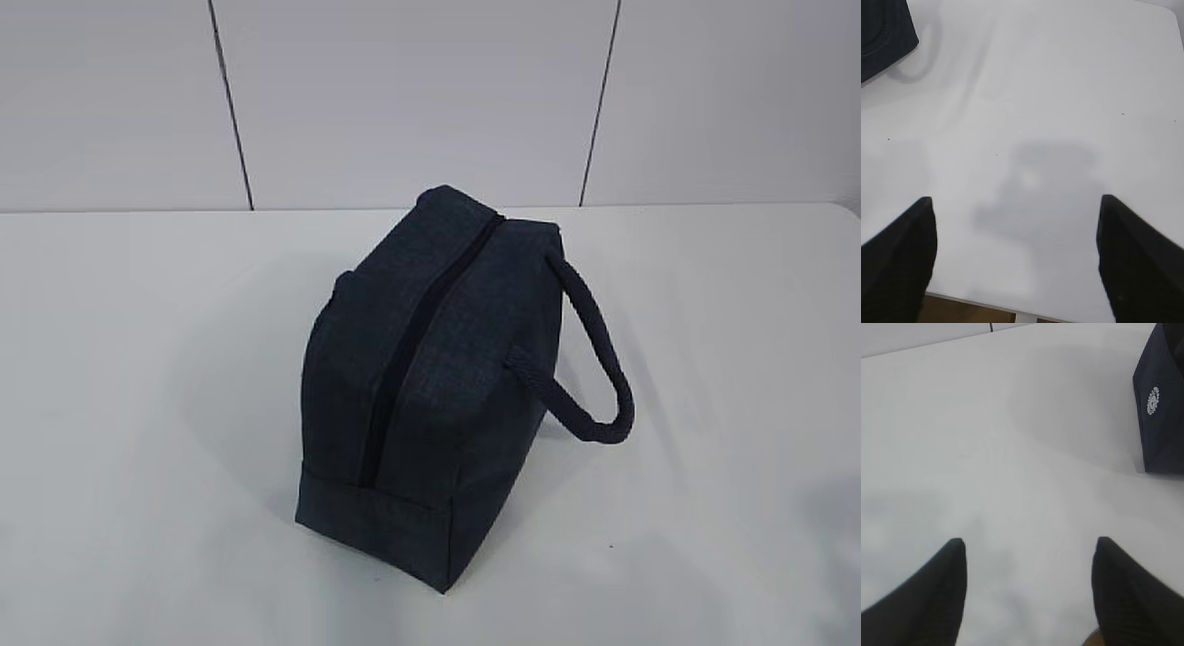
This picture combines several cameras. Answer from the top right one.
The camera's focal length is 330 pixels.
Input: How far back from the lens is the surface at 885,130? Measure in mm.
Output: about 399 millimetres
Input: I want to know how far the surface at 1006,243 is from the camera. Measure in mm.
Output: about 348 millimetres
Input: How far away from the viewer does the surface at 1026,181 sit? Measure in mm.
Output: about 390 millimetres
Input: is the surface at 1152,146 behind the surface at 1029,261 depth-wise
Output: yes
